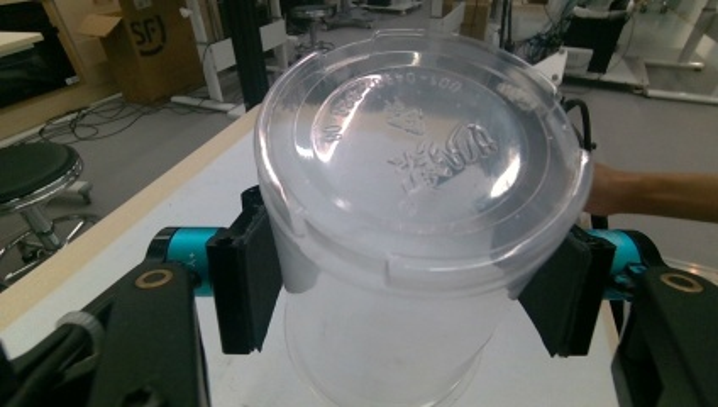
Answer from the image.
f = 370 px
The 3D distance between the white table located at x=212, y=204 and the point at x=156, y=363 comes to 0.4 m.
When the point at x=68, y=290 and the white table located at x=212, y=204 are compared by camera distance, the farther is the white table located at x=212, y=204.
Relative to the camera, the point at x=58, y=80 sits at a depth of 2.2 m.
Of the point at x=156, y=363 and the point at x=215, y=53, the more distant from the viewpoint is the point at x=215, y=53.
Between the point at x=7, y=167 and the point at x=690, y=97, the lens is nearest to the point at x=7, y=167.
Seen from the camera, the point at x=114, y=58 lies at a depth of 2.2 m.
